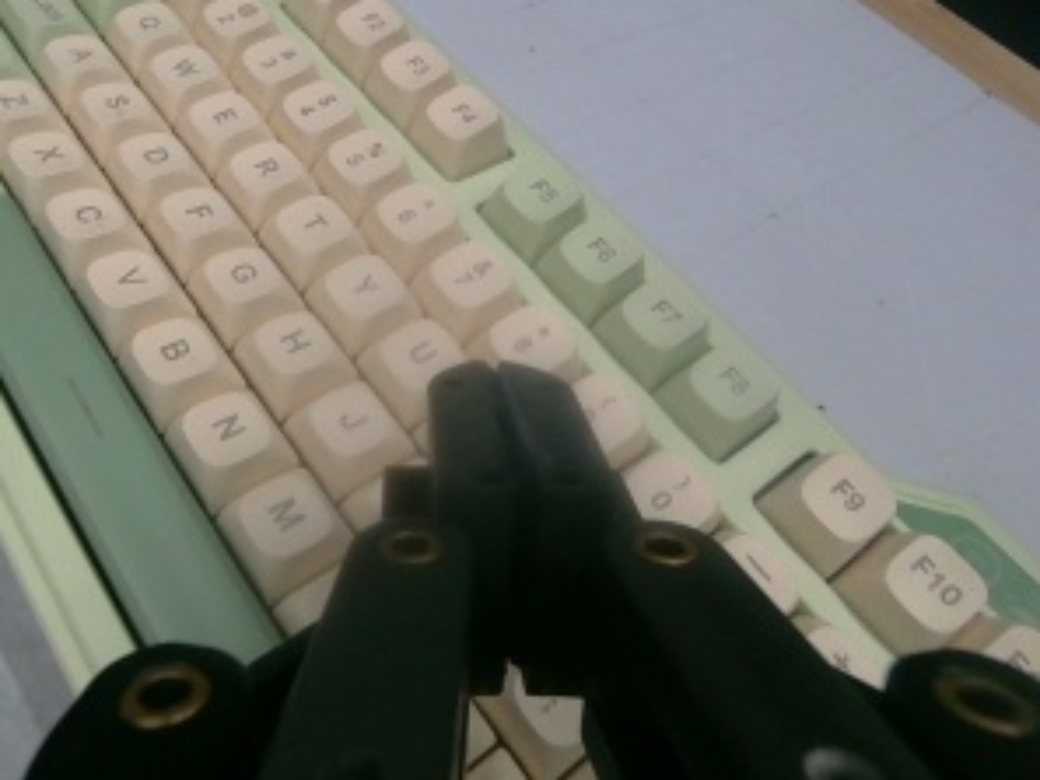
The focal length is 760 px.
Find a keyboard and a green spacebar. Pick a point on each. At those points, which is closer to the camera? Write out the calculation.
Keyboard: at (211, 218), depth ≈ 15.3 cm
Green spacebar: at (187, 596), depth ≈ 11.5 cm
Comparison: 11.5 < 15.3
Answer: green spacebar
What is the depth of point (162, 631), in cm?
11.2
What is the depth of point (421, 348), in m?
0.144
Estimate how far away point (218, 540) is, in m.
0.123
